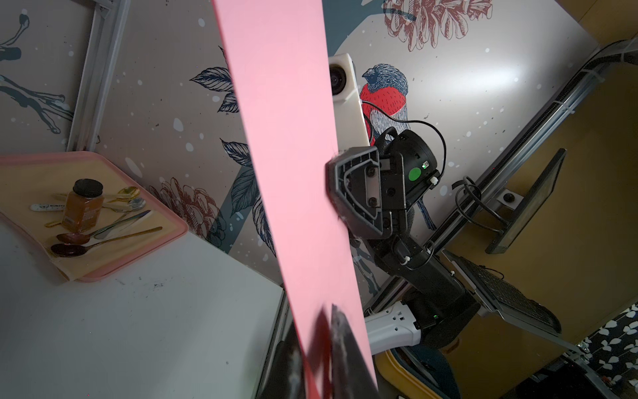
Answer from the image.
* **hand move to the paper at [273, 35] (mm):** 13 to the left, then 98 up, then 16 forward
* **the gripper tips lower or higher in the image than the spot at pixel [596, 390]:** higher
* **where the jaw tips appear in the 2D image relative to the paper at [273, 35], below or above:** below
